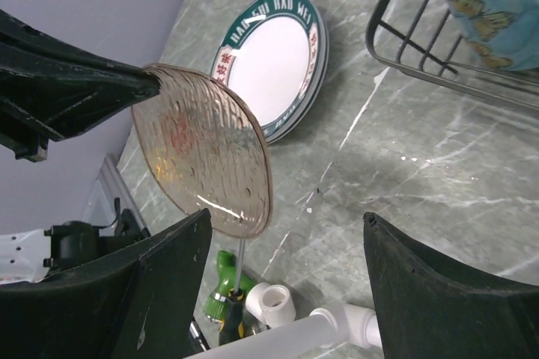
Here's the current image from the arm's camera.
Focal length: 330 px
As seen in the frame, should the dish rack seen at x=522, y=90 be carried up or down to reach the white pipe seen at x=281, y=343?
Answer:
Down.
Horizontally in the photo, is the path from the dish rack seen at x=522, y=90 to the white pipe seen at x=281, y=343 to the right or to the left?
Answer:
Left.
